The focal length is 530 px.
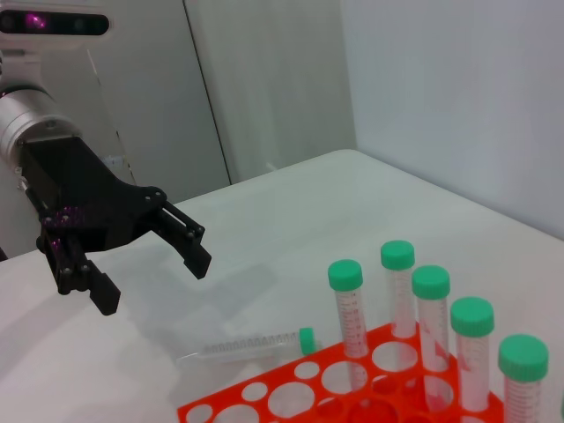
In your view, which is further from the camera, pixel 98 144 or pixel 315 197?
pixel 98 144

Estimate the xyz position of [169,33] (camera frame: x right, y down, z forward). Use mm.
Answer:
(-382, -581, 1729)

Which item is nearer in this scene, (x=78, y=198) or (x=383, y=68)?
(x=78, y=198)

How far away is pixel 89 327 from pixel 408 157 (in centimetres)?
45.5

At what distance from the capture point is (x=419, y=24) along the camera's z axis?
619mm

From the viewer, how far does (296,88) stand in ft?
4.307

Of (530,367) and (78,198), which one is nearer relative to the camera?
(530,367)

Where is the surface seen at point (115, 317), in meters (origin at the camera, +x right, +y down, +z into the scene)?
(-0.173, 0.104, 0.535)

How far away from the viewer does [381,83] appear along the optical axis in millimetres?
728

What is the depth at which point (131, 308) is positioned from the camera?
0.545 m

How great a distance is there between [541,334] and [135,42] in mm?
1582

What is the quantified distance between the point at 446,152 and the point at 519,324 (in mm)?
275

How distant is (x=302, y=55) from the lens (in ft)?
4.019

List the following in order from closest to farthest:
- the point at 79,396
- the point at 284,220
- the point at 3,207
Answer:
the point at 79,396, the point at 284,220, the point at 3,207

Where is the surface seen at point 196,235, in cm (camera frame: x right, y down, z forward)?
(-6.6, 1.6, 38.3)

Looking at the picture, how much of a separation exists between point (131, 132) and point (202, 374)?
1.496 meters

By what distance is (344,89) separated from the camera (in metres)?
1.132

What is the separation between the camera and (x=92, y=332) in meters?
0.519

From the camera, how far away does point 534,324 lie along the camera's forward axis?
43.5 cm

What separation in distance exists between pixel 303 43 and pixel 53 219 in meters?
0.967

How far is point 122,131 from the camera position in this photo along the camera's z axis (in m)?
1.793

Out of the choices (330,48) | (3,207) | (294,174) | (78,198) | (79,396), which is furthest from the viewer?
(3,207)
